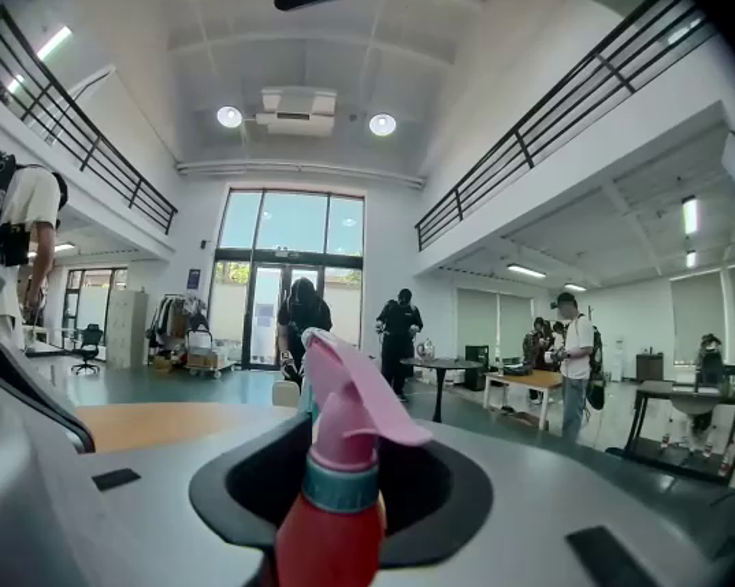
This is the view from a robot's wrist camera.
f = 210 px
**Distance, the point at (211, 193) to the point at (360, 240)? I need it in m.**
3.626 meters

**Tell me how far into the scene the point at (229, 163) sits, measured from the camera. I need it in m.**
3.566 meters

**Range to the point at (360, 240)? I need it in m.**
4.571 meters

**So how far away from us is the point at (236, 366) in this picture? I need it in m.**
3.525 meters

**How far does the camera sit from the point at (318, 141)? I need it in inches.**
165.5 inches

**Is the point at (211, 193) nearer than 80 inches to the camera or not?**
No

